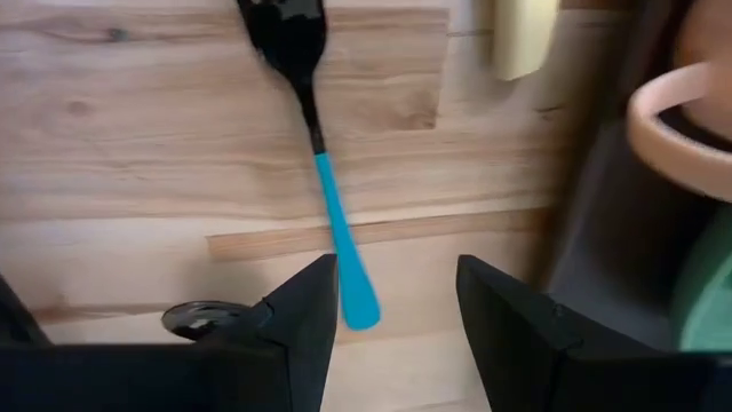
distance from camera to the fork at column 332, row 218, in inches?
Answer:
6.5 inches, roughly.
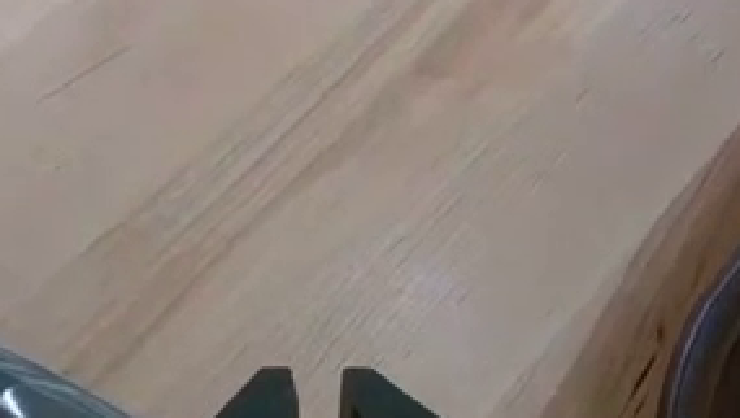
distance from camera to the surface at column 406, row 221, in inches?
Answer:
7.8 inches, roughly.
